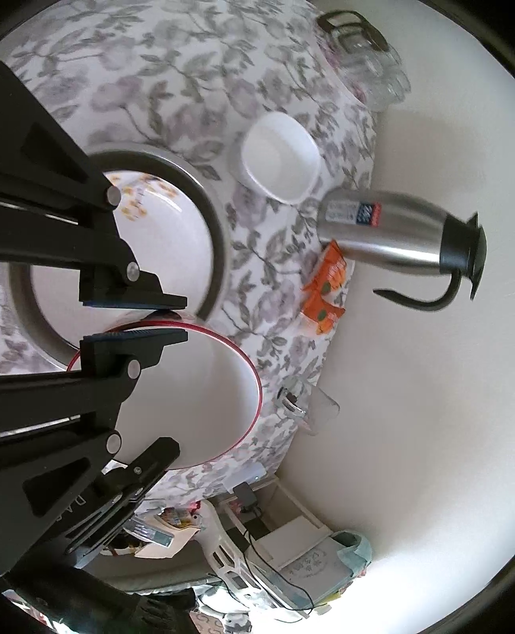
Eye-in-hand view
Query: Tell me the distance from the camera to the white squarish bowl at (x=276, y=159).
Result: 0.294 m.
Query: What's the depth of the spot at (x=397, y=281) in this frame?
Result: 0.418 m.
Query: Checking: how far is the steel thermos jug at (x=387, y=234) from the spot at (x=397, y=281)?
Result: 0.184 m.
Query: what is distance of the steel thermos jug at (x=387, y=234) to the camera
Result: 0.280 m.
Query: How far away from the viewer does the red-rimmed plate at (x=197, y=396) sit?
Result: 0.170 m.
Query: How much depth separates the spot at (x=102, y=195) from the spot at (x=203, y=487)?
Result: 0.430 m.
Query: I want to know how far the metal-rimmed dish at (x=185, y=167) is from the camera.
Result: 0.190 m.
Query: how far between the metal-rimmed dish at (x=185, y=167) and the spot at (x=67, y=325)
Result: 0.185 m.
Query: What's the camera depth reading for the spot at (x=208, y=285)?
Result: 0.253 m.
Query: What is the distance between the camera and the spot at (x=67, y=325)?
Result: 0.187 m.
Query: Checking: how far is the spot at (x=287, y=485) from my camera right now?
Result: 0.662 m.
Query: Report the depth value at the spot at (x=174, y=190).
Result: 0.198 m.
